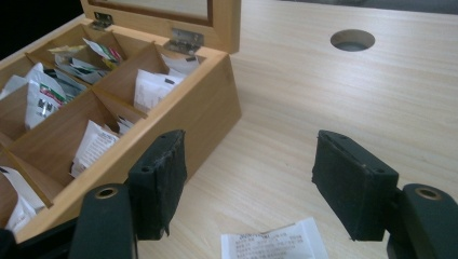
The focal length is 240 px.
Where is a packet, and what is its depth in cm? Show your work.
Location: (275, 245)
Edge pixels: (220, 237), (321, 237)
Size in the image = 321 - 220 = 101 px
Physical size ≈ 6.9 cm
Distance = focal length × physical size / size in the image = 240 × 6.9 / 101 = 16.4 cm
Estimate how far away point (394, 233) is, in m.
0.065
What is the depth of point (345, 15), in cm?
32.5
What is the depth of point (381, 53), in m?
0.262
